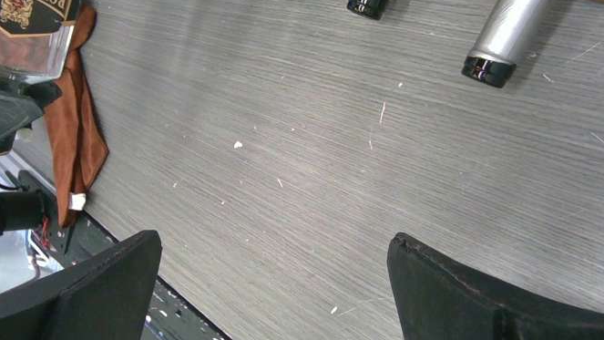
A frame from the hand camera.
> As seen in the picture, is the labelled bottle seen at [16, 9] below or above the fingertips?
In the picture, the labelled bottle seen at [16, 9] is above the fingertips.
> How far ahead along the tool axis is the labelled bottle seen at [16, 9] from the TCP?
Roughly 0.170 meters.
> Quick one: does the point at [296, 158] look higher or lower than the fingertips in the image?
In the image, the point at [296, 158] appears higher than the fingertips.
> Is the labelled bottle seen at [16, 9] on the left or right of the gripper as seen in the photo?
Looks like left.
